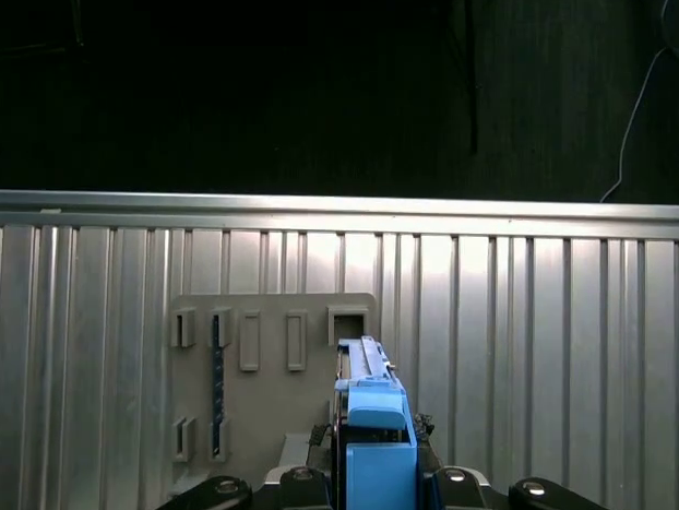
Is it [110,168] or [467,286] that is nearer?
[467,286]

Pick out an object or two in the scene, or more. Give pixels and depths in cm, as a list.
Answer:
- grey holder plate (273, 393): 43.3 cm
- disk (370, 414): 13.0 cm

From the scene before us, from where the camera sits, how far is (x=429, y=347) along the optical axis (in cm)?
44.6

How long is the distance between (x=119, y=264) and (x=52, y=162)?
41.95 inches

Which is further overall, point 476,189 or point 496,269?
point 476,189

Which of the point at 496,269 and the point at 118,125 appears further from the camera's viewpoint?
the point at 118,125

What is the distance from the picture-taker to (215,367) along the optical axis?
0.417m

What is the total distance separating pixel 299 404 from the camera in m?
0.433

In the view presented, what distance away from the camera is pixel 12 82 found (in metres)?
1.284

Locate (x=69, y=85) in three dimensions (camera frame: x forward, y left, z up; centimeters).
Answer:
(128.3, 80.3, 50.3)

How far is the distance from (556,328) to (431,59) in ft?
3.503

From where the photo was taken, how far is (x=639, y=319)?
0.446 meters

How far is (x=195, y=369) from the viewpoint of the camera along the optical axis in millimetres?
434

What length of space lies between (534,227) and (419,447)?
37.6 cm

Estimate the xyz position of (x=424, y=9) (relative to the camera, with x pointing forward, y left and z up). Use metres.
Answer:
(1.291, -0.254, 0.737)

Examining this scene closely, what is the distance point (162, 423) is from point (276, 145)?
964mm

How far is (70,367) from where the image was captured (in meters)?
0.445

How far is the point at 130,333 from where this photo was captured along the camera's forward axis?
17.59 inches
